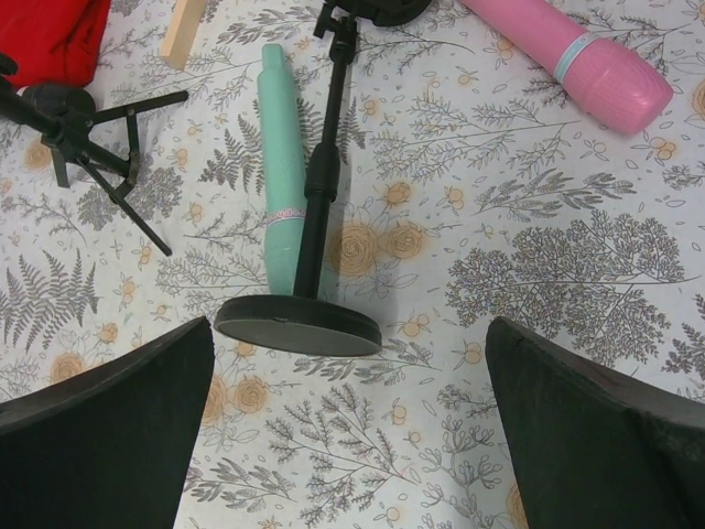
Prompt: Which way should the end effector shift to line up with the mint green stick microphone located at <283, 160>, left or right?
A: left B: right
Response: A: left

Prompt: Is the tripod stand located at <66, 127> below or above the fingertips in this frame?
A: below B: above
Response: B: above

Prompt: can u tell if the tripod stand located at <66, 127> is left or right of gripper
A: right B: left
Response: B: left

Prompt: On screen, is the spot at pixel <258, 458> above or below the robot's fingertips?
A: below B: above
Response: A: below

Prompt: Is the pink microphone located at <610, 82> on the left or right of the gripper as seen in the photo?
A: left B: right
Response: B: right

